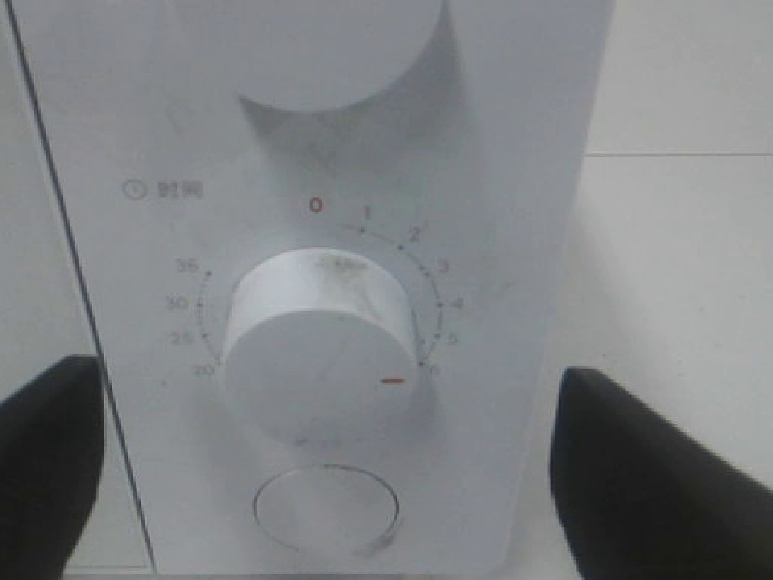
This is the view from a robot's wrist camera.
[request] which direction should the robot hand go, and how much, to face the round button at column 327, row 510 straight on
[reply] 0.1 centimeters left / 6.3 centimeters down.
[request] How much more forward travel do the fingers need to be level with the round button at column 327, row 510?
[reply] 4.9 centimeters.
